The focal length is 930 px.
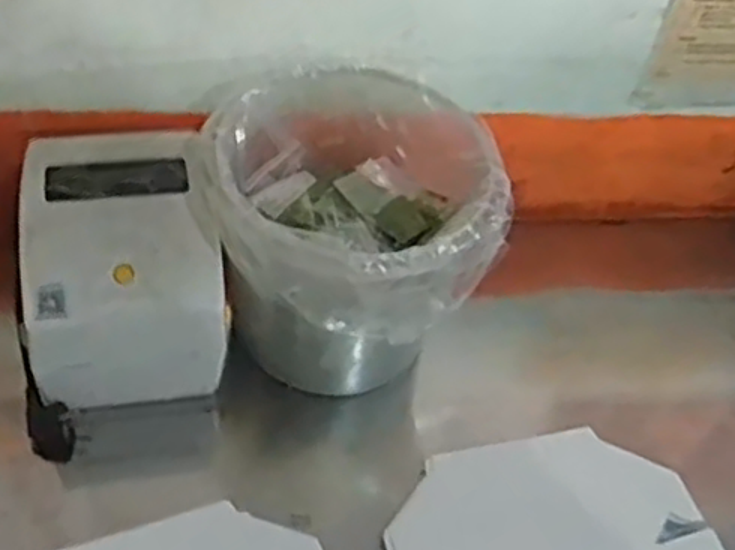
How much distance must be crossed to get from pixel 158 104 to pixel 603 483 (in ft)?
1.793

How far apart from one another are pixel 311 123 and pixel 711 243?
1.878ft

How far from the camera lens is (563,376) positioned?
4.667ft

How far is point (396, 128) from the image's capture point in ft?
3.007

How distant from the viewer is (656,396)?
1.464 meters

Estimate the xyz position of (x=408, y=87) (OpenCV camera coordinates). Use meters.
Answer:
(0.039, -0.178, 0.877)

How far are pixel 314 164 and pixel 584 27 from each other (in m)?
0.302

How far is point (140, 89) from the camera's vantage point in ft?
2.857

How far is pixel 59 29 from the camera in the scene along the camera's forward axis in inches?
32.57

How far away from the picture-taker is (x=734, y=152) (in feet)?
3.549

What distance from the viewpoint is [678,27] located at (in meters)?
0.945

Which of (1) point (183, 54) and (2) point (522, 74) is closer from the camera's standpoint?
(1) point (183, 54)

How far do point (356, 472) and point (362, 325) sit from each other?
27.0cm

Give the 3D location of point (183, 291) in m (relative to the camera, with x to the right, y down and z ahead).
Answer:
(-0.159, 0.014, 0.795)

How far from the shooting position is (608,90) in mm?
991

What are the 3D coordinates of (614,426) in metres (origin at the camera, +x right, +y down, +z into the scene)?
(0.387, 0.237, 1.508)

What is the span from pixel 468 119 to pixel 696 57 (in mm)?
294

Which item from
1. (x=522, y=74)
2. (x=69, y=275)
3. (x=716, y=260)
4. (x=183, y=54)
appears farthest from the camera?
(x=716, y=260)

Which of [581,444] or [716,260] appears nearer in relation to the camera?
[581,444]

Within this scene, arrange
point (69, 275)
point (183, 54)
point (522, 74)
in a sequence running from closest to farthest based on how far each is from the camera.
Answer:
point (69, 275) → point (183, 54) → point (522, 74)

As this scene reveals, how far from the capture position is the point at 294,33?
865 mm

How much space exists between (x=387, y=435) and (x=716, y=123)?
0.499 m
